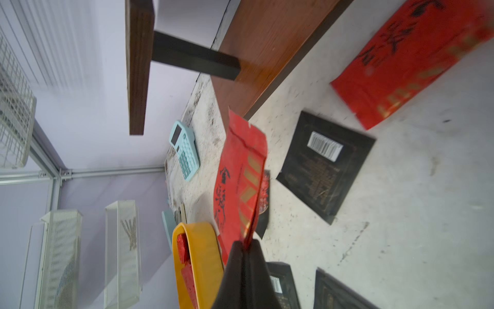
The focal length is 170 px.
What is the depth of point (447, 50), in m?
0.104
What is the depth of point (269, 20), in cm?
21.8
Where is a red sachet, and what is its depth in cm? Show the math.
Position in the image: (431, 32)
Edge pixels: (390, 18), (436, 79)
Apparent size = √((436 - 390)² + (79 - 18)²) = 76 px
Real size ≈ 5.1 cm
Distance = focal length · real size / apparent size = 170 · 5.1 / 76 = 11.4 cm
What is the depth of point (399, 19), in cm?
12.0
